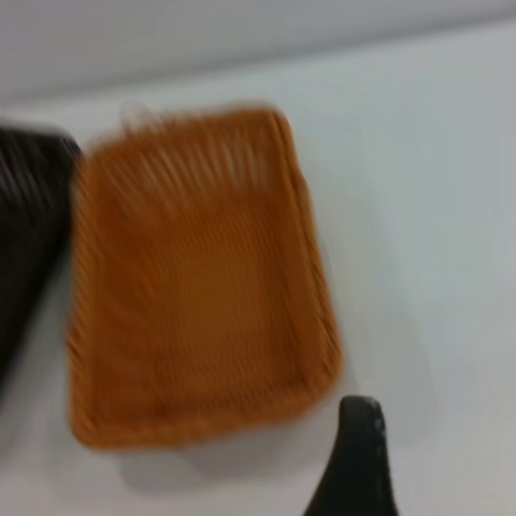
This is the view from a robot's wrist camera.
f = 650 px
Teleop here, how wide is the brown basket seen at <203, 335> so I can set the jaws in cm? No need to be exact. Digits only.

19

